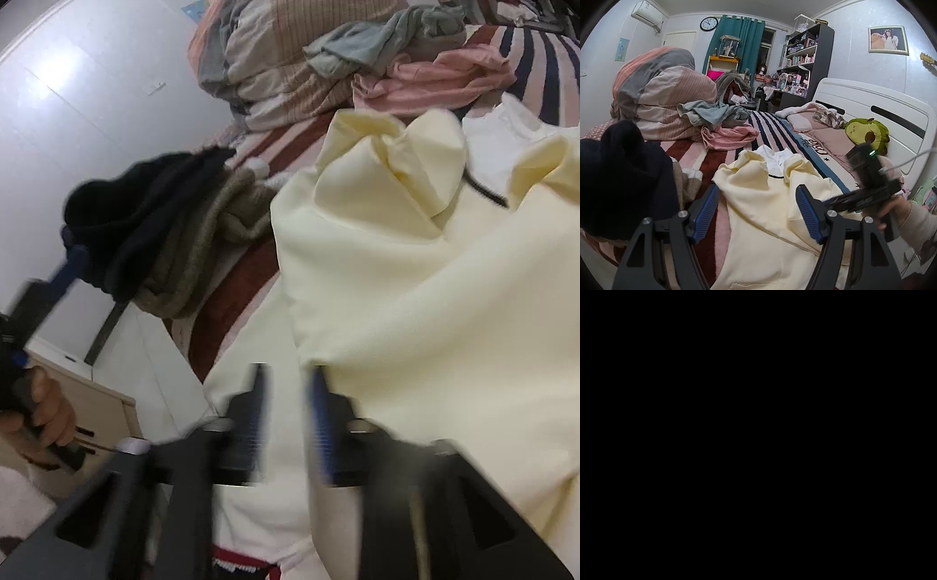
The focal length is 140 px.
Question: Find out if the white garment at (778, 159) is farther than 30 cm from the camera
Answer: Yes

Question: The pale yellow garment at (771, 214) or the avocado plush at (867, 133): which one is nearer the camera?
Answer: The pale yellow garment is the nearer one.

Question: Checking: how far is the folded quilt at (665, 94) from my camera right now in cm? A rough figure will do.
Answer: It's 46 cm away.

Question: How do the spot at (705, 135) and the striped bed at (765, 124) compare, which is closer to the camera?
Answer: The closer one is the spot at (705, 135).

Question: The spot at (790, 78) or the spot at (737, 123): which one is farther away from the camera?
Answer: Farther: the spot at (790, 78)

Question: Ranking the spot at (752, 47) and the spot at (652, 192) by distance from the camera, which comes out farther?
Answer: The spot at (752, 47) is further away.

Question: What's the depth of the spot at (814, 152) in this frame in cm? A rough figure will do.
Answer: Looks like 73 cm.

